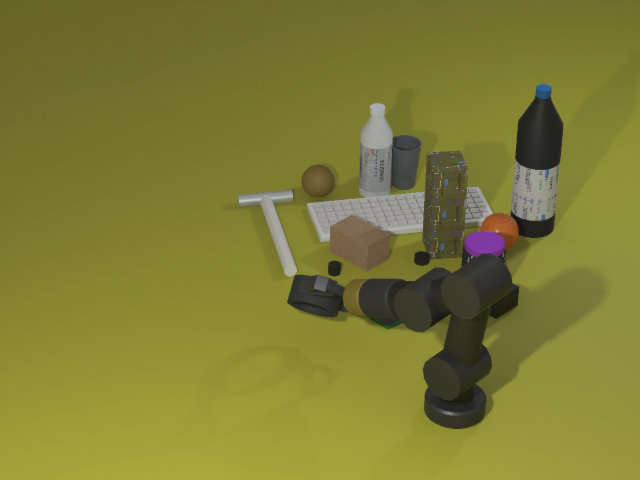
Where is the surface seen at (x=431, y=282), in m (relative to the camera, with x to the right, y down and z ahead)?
(0.186, 0.071, 3.330)

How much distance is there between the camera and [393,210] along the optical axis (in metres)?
3.980

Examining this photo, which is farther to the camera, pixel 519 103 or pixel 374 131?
pixel 519 103

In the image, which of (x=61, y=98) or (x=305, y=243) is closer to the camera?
(x=305, y=243)

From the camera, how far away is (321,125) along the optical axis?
14.112 ft

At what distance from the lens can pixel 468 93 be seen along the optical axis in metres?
4.437

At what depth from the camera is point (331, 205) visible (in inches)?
157.30

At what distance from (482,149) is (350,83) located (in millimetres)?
399

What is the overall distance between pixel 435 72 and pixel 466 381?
131.3 centimetres

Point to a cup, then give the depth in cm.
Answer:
[405, 161], 403.3 cm

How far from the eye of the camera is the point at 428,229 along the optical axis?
384.6cm

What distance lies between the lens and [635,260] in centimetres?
386.9

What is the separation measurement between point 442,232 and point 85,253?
69.0cm

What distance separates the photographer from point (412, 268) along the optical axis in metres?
3.831

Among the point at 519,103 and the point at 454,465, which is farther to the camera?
the point at 519,103

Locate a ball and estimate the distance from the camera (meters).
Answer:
(317,181), 4.004 meters

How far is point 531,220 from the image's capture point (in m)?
3.911

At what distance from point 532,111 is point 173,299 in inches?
30.40

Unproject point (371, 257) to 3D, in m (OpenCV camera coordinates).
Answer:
(0.098, 0.033, 3.810)
